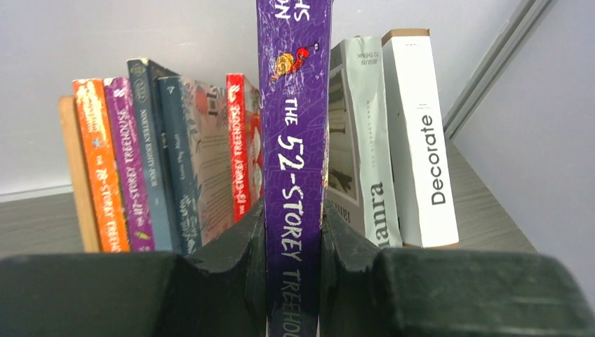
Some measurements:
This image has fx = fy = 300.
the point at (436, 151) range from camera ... 292 mm
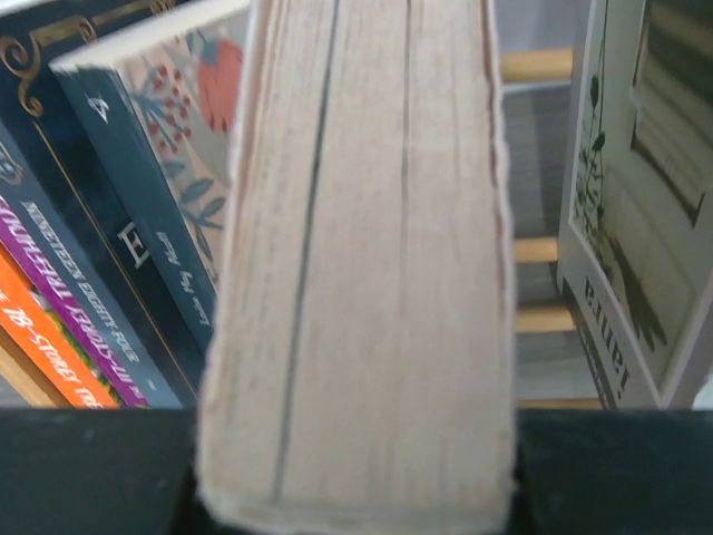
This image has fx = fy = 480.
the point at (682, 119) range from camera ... 143 mm
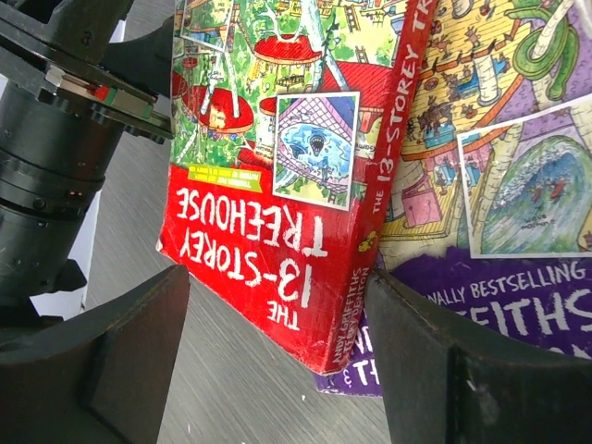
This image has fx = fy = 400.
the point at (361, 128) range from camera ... 129 mm
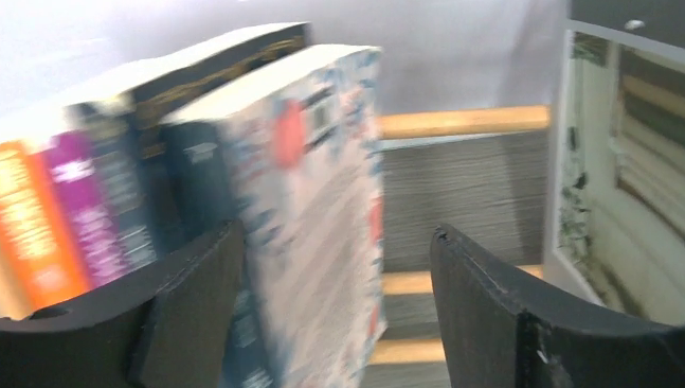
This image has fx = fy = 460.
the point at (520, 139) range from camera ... 397 mm
